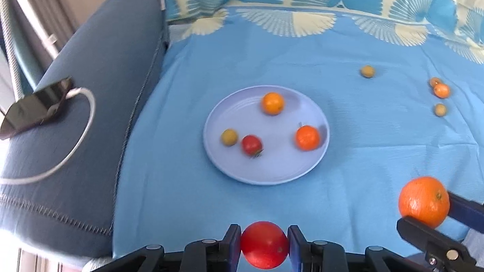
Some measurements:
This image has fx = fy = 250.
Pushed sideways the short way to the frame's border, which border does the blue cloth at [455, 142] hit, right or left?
Right.
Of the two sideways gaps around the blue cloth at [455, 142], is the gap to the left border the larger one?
Yes.
